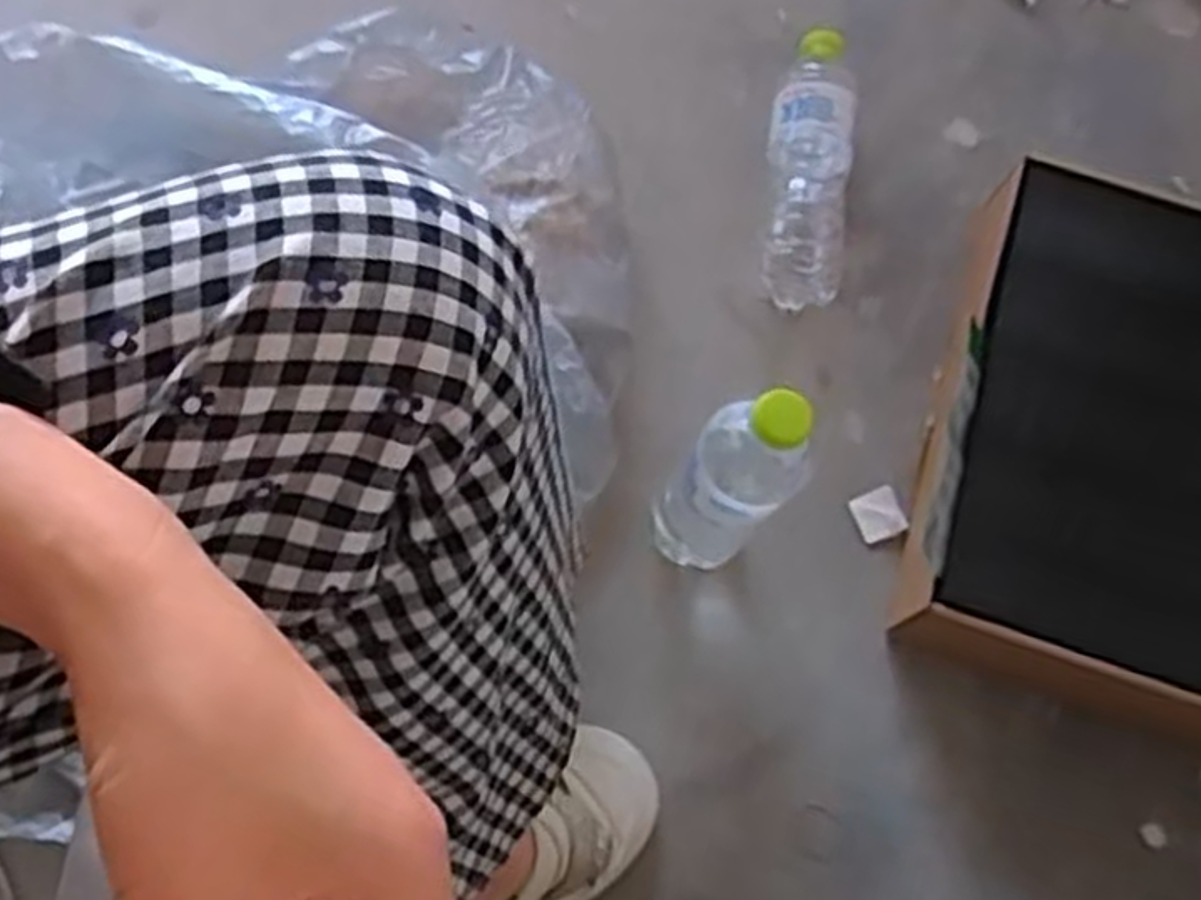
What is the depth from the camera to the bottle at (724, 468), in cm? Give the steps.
Edges: (796, 390), (678, 567)
True span parallel to the image plane ≈ 13.3 cm
Apparent span = √((796 − 678)² + (567 − 390)²) = 213 px
Focal length ≈ 1220 px
Distance = focal length × true span / apparent span = 1220 × 13.3 / 213 = 76.2 cm
